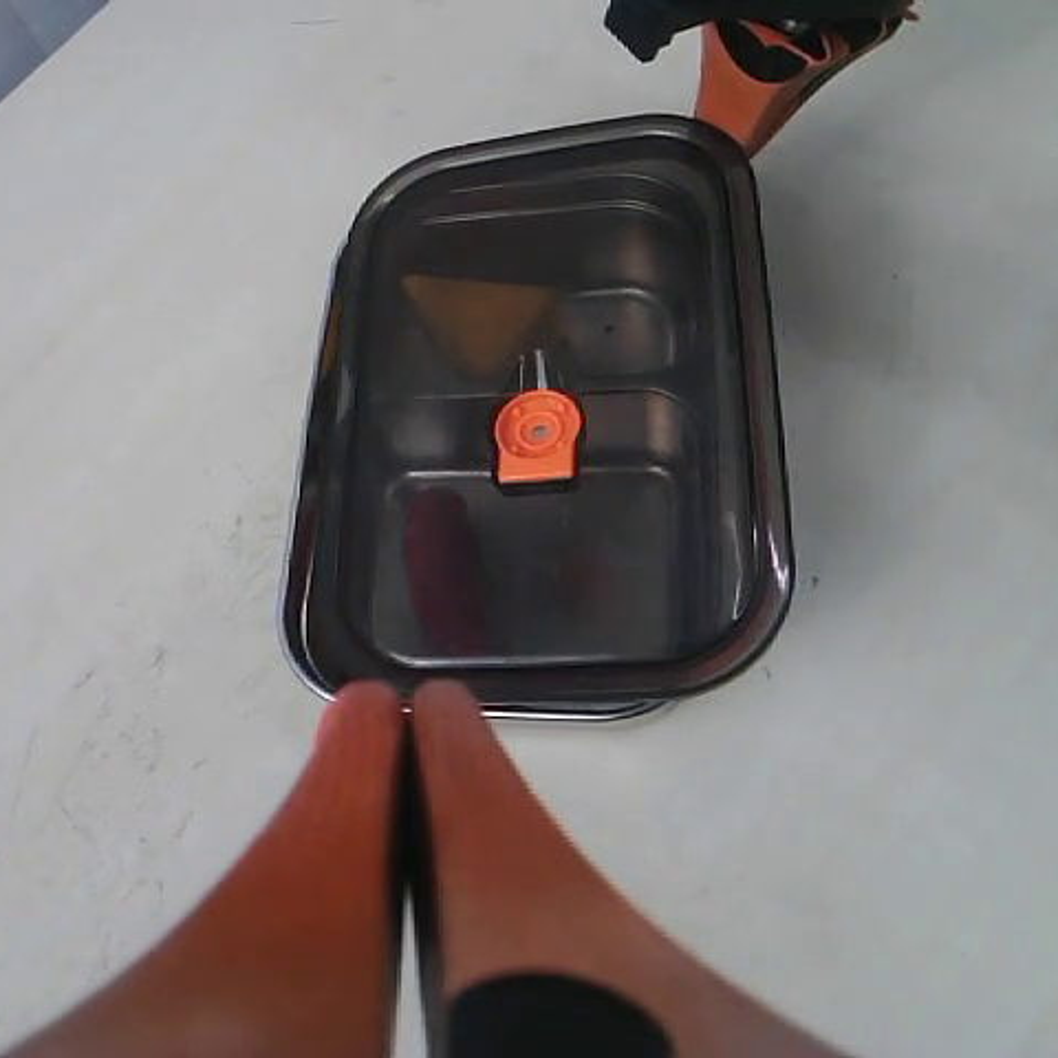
The lid seen at x=541, y=512 is roughly 168 mm across.
